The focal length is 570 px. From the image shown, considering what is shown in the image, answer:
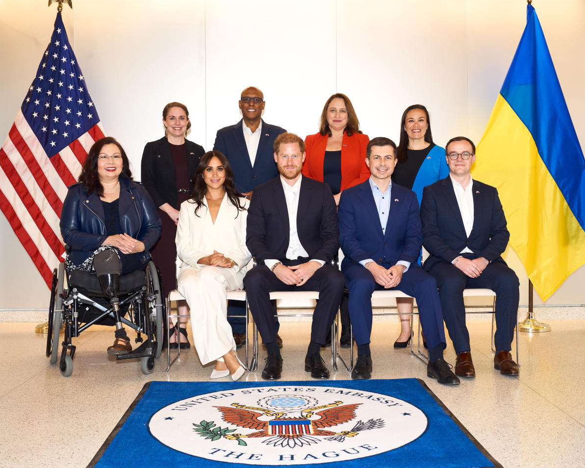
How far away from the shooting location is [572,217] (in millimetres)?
4876

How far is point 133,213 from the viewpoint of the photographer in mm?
3879

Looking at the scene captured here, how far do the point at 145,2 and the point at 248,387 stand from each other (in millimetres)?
4029

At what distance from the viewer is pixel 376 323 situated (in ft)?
17.8

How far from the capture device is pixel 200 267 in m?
3.81

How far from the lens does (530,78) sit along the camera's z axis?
196 inches

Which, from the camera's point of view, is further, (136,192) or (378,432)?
(136,192)

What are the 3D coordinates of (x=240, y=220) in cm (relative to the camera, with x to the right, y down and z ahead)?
(-37, -10, 399)

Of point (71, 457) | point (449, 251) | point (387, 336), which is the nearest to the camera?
point (71, 457)

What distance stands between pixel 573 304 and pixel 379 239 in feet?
9.59

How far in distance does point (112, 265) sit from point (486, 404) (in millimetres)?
2272

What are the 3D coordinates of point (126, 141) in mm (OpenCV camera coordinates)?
(-1645, -911, 5598)

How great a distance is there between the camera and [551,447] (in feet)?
7.93

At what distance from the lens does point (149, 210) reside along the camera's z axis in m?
3.96

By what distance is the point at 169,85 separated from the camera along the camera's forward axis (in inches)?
219

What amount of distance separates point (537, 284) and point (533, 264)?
18 cm

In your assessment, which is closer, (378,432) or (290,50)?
(378,432)

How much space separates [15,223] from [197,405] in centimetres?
331

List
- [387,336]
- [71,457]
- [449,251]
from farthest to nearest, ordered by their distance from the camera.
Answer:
[387,336] > [449,251] > [71,457]

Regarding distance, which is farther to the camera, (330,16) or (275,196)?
(330,16)

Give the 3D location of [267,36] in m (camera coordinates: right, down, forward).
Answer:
(-0.24, -1.94, 5.55)

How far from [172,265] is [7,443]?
2031 mm

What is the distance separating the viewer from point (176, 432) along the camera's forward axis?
8.38ft
